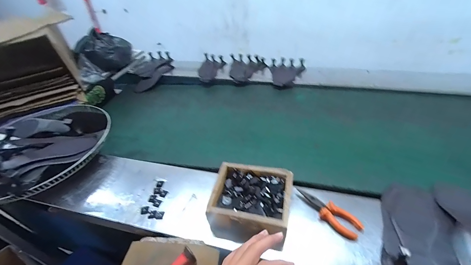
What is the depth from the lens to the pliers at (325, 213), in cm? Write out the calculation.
Edges: (295, 187), (361, 231)
Physical size across the line of sight ≈ 18.4 cm
Size in pixels = √((361 - 295)² + (231 - 187)²) = 79 px
Focal length ≈ 220 px
Depth = focal length · physical size / size in pixels = 220 · 18.4 / 79 = 51.2 cm
